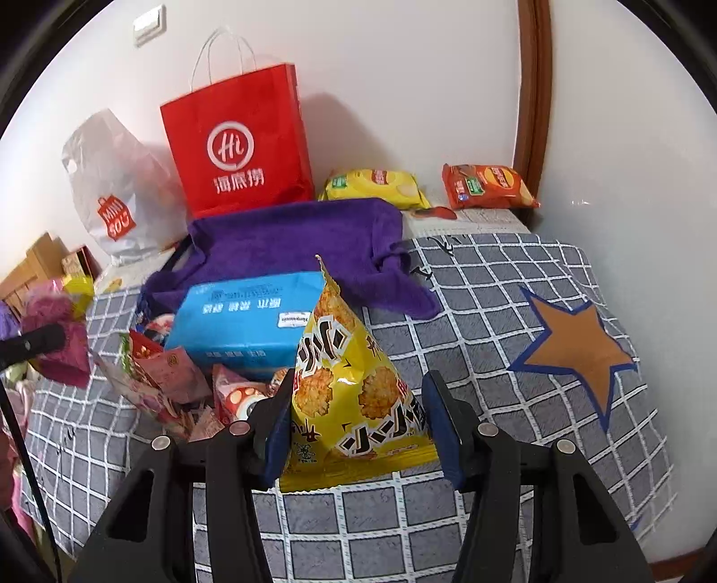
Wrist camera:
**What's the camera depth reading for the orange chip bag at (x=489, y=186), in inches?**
17.9

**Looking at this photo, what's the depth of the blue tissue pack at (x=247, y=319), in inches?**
8.5

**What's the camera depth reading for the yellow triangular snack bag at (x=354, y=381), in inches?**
3.2

